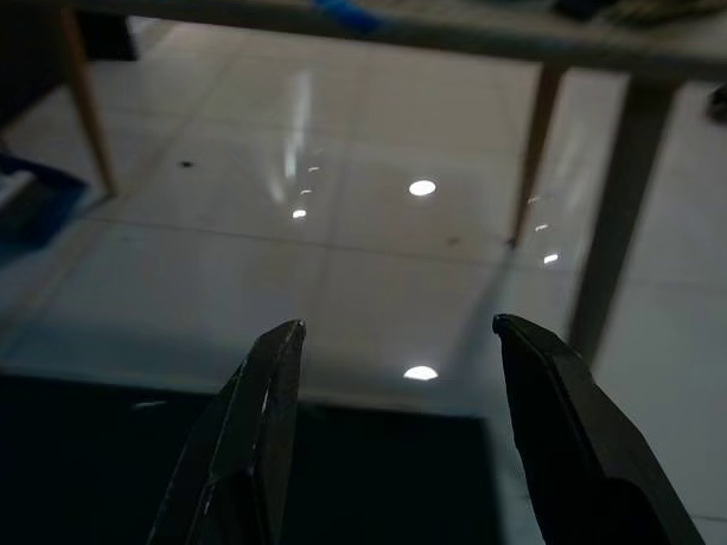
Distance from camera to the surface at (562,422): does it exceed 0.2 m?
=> Nope
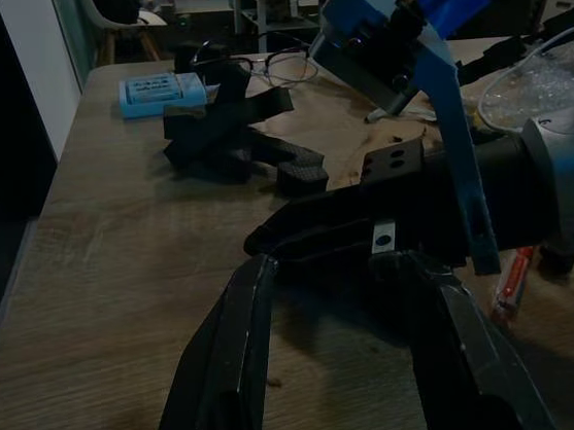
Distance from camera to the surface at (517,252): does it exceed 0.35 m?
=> Nope
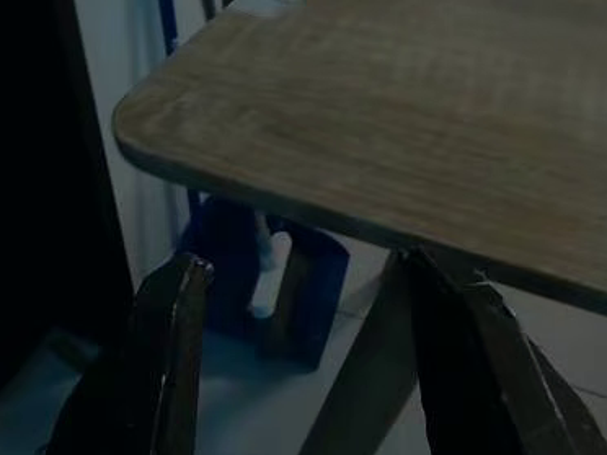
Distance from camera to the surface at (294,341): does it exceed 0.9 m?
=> Yep
